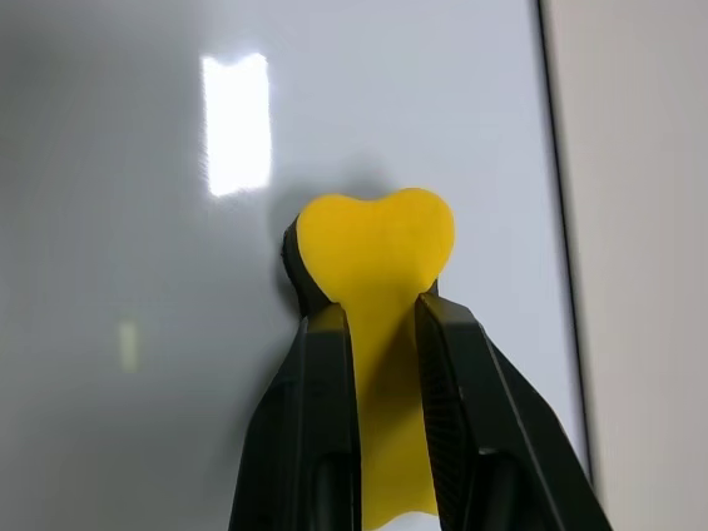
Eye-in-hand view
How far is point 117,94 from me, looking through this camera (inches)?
3.6
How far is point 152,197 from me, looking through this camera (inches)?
3.7
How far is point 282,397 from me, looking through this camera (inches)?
2.7
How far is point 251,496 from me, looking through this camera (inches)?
2.3
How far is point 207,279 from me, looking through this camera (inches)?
3.9
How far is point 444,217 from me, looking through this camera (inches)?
4.1
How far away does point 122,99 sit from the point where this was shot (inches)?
3.6
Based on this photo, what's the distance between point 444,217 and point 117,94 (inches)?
2.7
